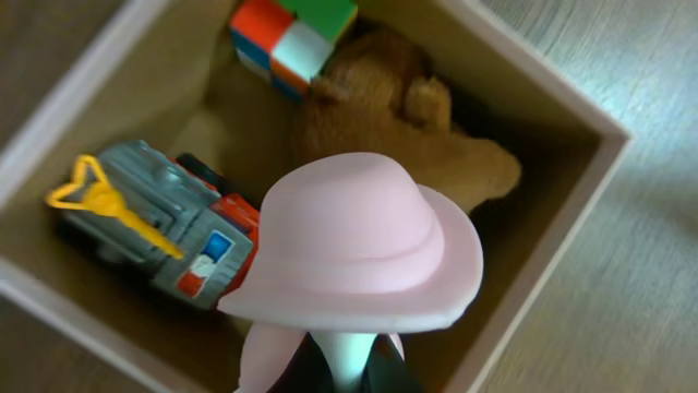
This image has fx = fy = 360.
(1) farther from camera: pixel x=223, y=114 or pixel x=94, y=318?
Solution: pixel x=223, y=114
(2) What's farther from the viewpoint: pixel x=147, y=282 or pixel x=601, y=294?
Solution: pixel x=601, y=294
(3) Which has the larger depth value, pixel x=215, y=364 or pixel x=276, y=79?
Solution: pixel x=276, y=79
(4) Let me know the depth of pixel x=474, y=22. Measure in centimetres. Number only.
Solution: 14.2
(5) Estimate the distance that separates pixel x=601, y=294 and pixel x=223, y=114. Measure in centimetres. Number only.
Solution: 29.3
